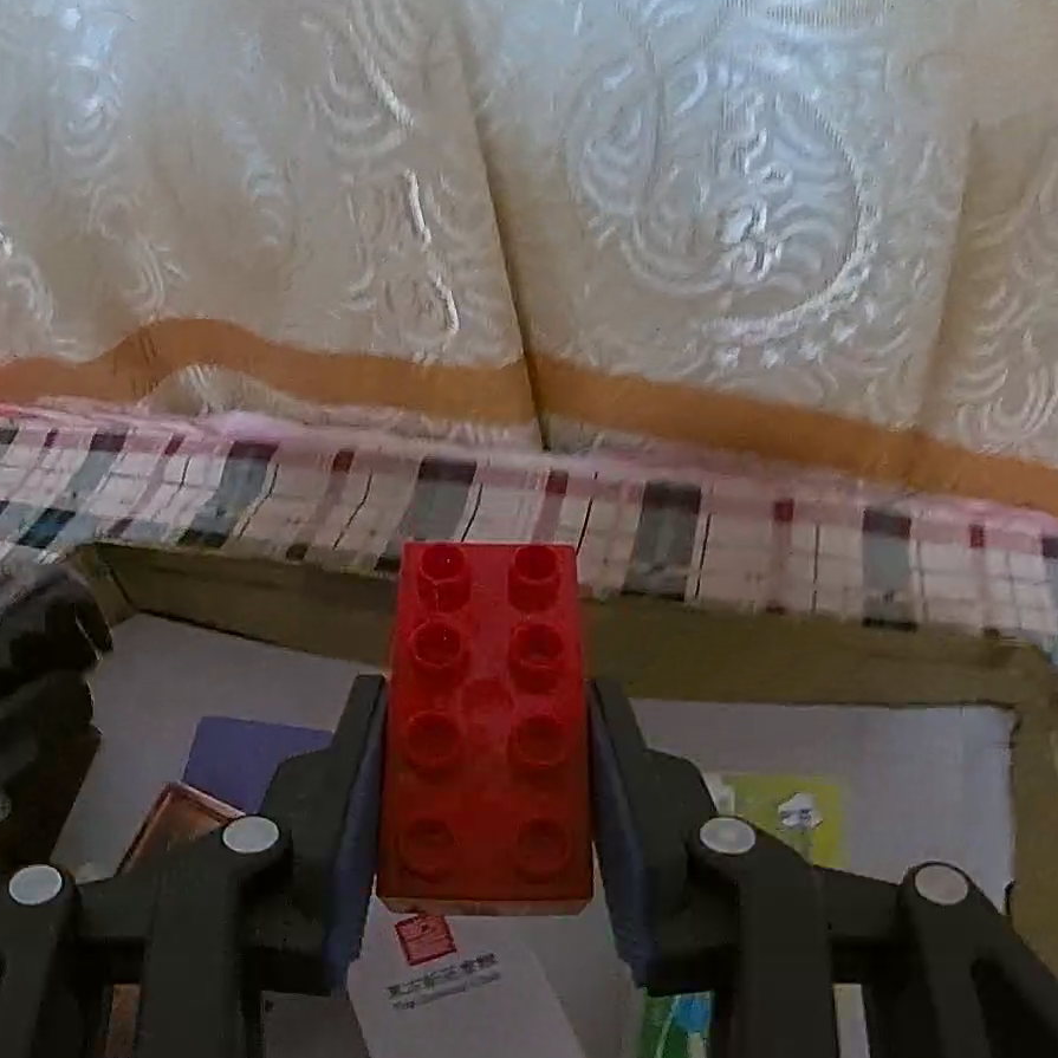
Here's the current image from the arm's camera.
| the red brick near (486, 725) - width | 3.0 cm |
| the red brick near (486, 725) distance to camera | 10.4 cm |
